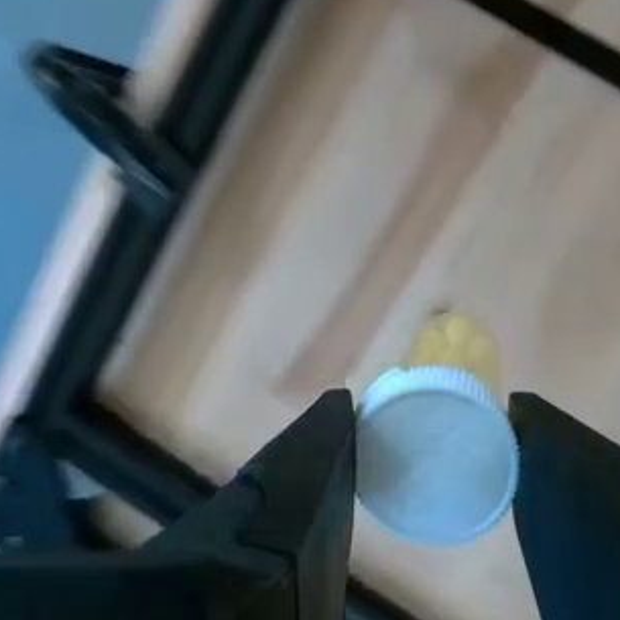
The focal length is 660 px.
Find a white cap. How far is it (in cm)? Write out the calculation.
Pixel: (434, 429)
Opposite edges: (438, 366), (438, 543)
Apparent size = 543 − 366 = 177 px
Actual size ≈ 2.6 cm
Depth = focal length × actual size / apparent size = 660 × 2.6 / 177 = 9.7 cm
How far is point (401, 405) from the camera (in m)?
0.094
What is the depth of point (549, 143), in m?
0.245
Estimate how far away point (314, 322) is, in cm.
27.7
